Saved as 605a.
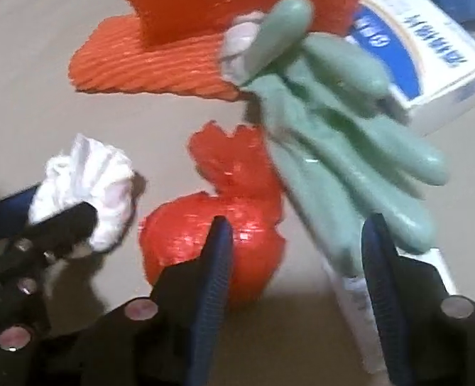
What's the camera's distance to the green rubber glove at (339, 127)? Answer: 6.8in.
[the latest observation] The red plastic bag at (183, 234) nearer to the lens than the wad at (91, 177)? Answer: Yep.
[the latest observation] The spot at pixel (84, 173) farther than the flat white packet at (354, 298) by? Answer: 1.2in.
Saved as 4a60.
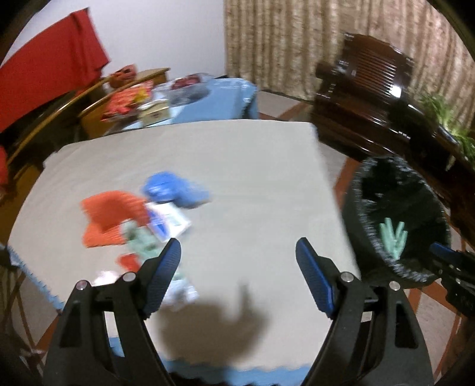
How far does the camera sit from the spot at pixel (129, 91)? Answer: 24.8in.
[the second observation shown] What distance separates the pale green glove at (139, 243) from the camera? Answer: 10.1in.
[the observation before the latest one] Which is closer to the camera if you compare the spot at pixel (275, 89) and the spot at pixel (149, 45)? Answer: The spot at pixel (275, 89).
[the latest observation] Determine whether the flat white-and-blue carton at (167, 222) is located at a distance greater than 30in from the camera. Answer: Nope.
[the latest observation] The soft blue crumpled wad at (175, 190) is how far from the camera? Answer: 12.4in.
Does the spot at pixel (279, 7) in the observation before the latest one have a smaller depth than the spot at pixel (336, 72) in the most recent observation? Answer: Yep.
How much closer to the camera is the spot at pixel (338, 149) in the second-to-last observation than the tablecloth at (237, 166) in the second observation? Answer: 9.5in.
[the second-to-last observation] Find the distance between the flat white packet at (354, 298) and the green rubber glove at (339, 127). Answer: 2.8in.
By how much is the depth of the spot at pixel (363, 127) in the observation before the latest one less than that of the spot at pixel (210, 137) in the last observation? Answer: 13.6in.
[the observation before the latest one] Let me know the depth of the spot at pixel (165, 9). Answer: 9.1in.
